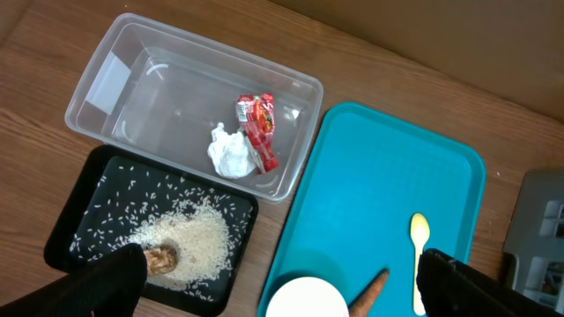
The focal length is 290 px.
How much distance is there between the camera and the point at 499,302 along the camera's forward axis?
0.062m

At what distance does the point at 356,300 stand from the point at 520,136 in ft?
1.440

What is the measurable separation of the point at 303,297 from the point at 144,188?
30.4 cm

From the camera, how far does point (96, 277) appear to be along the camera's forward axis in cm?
7.1

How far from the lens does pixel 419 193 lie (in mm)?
501

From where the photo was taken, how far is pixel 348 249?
1.553 ft

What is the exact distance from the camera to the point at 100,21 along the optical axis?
509mm

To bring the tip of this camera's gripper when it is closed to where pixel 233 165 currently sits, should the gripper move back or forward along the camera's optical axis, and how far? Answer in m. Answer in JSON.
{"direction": "forward", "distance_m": 0.349}

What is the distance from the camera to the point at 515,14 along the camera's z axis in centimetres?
38.5

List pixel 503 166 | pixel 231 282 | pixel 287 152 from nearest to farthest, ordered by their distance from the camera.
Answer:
pixel 231 282 < pixel 287 152 < pixel 503 166

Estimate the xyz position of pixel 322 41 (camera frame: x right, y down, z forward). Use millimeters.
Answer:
(75, -221, 539)

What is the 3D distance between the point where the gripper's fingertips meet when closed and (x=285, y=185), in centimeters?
33.2

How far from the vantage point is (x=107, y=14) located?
51.3 cm

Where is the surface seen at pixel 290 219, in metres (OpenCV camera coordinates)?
(0.012, 0.100, 0.470)

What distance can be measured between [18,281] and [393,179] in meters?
0.610

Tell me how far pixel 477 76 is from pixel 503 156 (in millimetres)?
158

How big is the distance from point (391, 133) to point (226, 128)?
29.3 centimetres

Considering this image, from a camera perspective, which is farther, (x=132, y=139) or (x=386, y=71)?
(x=386, y=71)

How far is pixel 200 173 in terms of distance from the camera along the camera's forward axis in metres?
0.380

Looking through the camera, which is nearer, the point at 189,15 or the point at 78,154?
the point at 78,154

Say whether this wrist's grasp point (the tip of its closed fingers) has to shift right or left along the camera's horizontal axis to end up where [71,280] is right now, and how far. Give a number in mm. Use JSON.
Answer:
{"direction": "left", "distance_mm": 48}

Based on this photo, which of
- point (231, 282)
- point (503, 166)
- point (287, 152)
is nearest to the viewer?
point (231, 282)

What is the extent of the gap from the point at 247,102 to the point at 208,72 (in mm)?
95

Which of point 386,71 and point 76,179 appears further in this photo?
point 386,71

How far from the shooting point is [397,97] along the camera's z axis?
53.2cm

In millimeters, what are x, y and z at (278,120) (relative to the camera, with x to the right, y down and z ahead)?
(-9, -67, 498)

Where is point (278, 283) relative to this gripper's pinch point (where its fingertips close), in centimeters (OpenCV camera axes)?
(-0.6, 16.3, 35.7)
